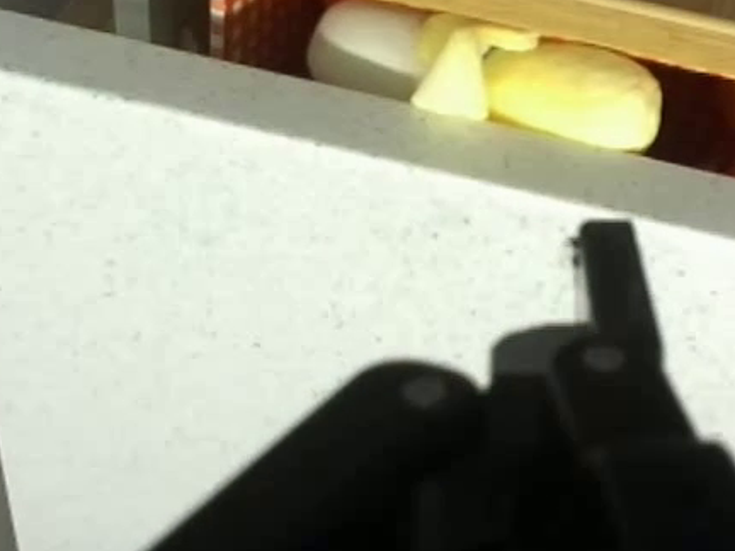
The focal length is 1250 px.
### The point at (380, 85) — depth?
About 41.5 centimetres.

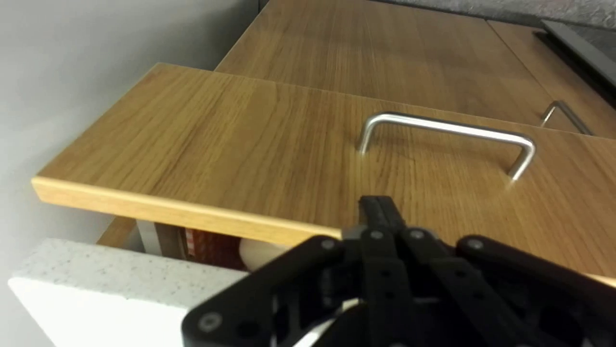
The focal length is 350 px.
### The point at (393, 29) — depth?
About 63.2 centimetres.

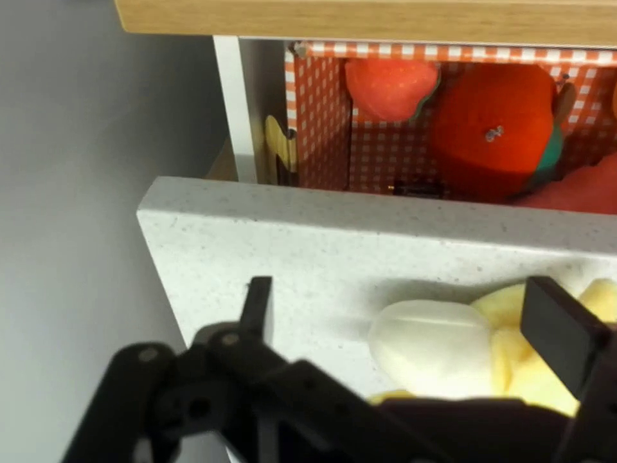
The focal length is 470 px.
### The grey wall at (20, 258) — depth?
About 27.3 centimetres.

